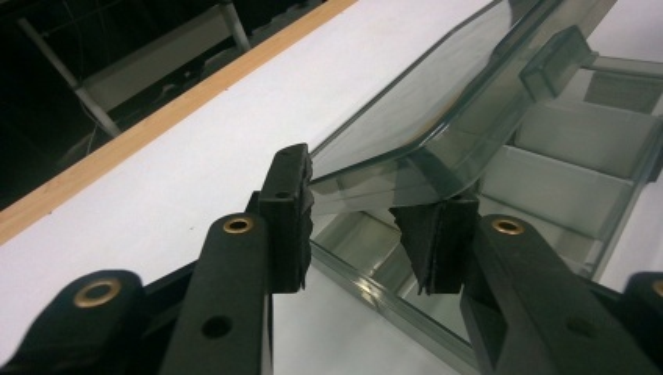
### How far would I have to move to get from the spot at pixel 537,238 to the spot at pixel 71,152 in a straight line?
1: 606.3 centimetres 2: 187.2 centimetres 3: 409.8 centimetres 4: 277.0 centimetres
2

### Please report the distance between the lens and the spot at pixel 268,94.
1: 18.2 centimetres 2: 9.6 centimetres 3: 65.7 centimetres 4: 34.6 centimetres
4

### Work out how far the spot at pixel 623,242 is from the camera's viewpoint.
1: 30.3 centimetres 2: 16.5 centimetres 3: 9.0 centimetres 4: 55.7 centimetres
2

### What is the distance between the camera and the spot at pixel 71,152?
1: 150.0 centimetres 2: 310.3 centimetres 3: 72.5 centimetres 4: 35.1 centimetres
1

